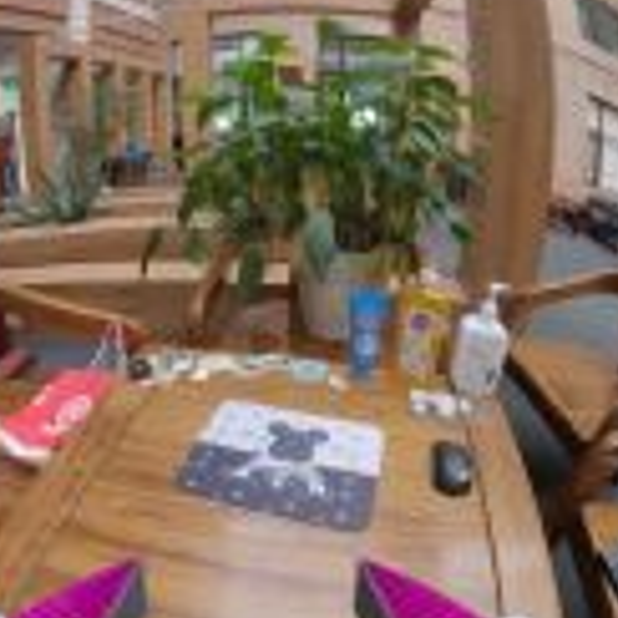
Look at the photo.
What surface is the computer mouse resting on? It is resting on a brown wooden table.
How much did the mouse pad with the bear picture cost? The photo doesn't show a price, so I can't tell what it cost.
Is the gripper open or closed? It's open.
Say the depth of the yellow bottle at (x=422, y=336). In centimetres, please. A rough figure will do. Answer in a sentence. The yellow bottle at (x=422, y=336) sits about 72 centimetres away.
